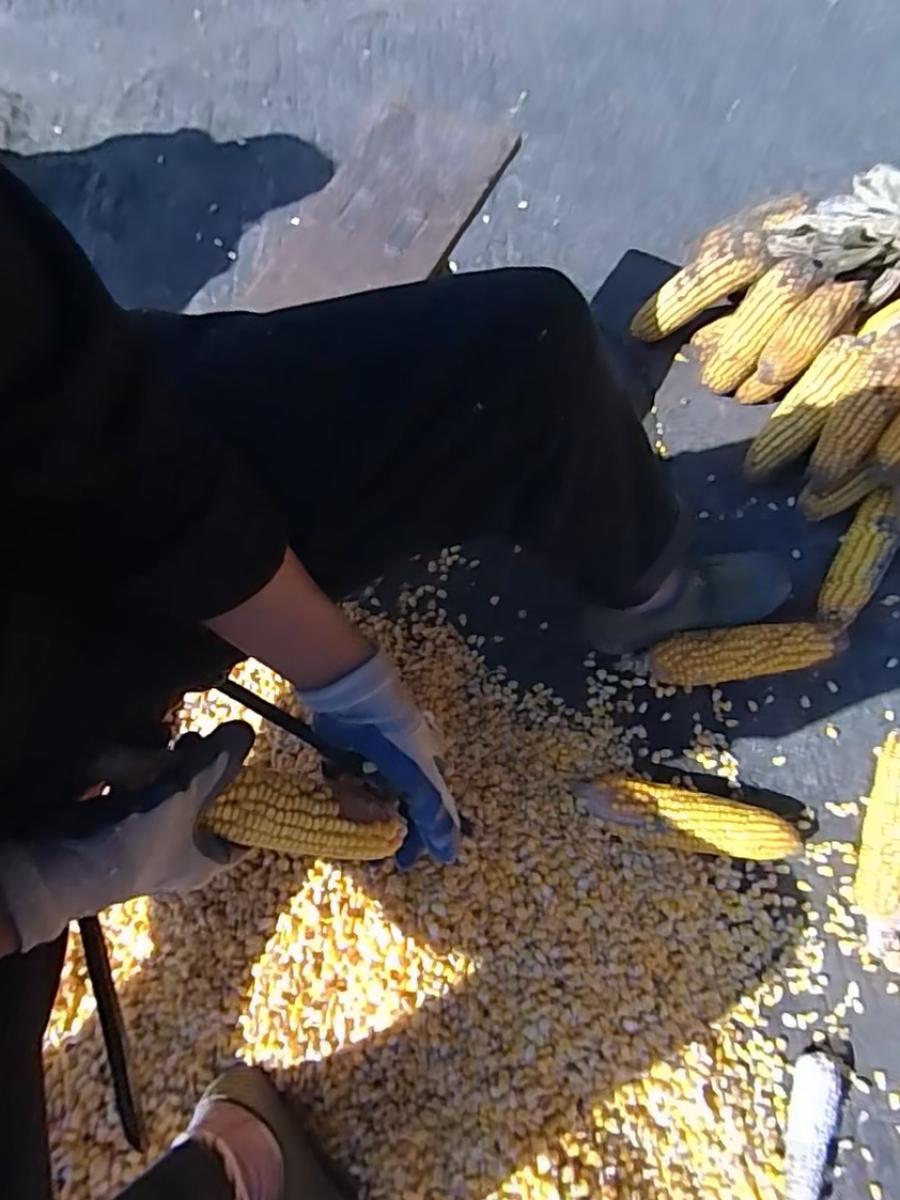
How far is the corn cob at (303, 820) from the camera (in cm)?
40.3
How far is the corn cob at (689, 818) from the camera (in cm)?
63.6
